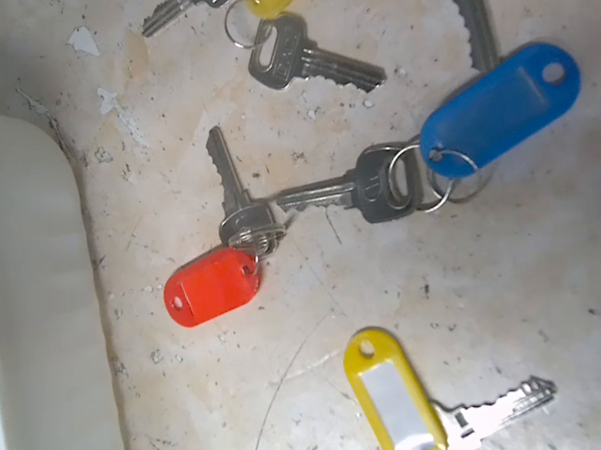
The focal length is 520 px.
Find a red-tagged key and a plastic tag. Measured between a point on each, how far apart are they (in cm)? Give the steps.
Red-tagged key: pixel (219, 280), depth ~ 20.5 cm
Plastic tag: pixel (526, 91), depth ~ 15.1 cm
Difference across the image ~ 10.9 cm
Depth difference = 20.5 - 15.1 = 5.4 cm
Straight-line distance = sqrt(difference across the image**2 + depth difference**2) = sqrt(10.9**2 + 5.4**2) = 12.2 cm
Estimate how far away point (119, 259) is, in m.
0.232
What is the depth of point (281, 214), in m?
0.193
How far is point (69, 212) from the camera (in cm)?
22.7
